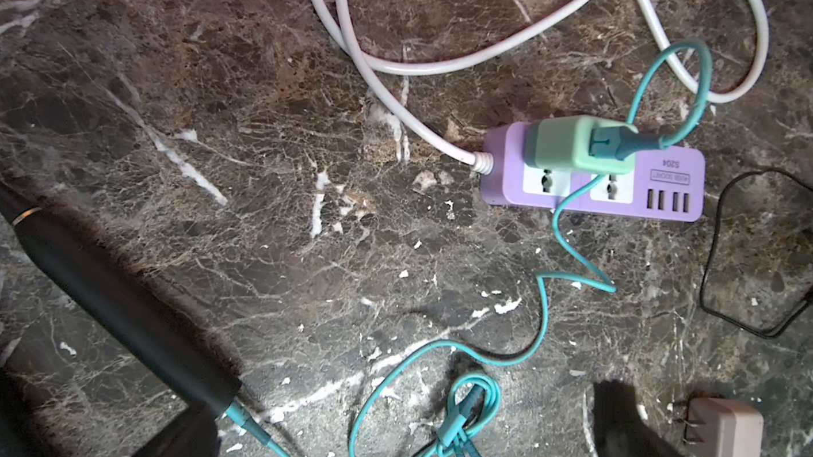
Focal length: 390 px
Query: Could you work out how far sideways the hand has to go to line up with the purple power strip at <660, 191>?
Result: Close to 179 mm to the right.
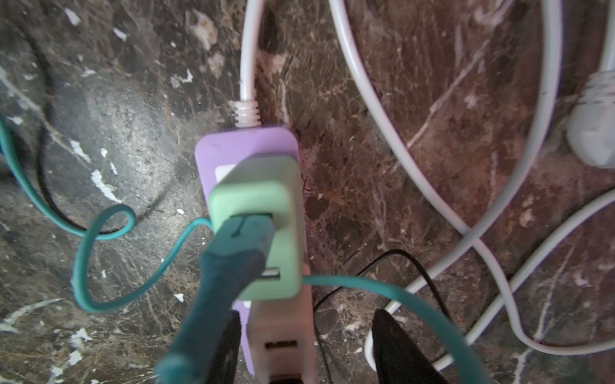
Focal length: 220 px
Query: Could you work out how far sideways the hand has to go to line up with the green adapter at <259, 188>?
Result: Close to 13 mm to the left.
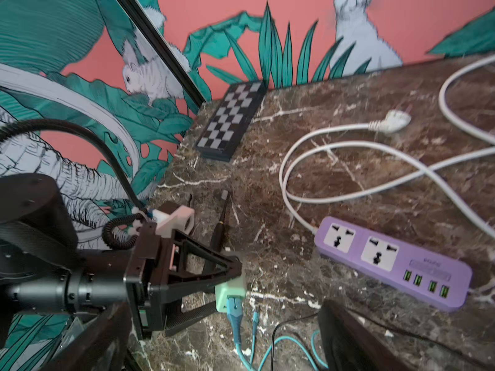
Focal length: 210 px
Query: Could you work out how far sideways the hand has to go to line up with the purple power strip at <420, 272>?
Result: Close to 230 mm to the right.
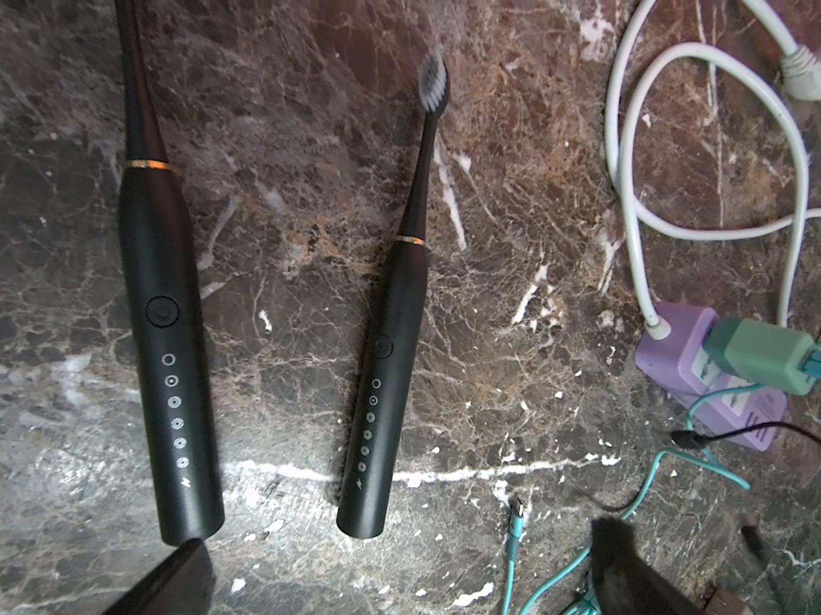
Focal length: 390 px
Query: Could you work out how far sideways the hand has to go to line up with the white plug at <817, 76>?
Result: Close to 311 mm to the right.
